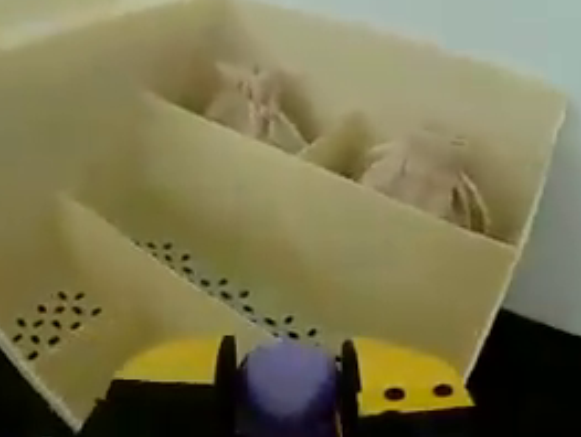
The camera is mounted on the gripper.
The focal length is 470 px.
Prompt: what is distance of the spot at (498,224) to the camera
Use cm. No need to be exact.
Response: Around 23 centimetres.

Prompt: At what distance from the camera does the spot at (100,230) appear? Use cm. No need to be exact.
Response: About 21 centimetres.

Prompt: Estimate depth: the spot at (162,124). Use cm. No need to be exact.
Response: Its depth is about 25 centimetres.

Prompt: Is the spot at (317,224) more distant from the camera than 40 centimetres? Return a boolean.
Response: False

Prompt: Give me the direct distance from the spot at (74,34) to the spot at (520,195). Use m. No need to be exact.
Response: ~0.23 metres

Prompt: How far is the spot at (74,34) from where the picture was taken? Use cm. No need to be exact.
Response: The spot at (74,34) sits about 20 centimetres away.

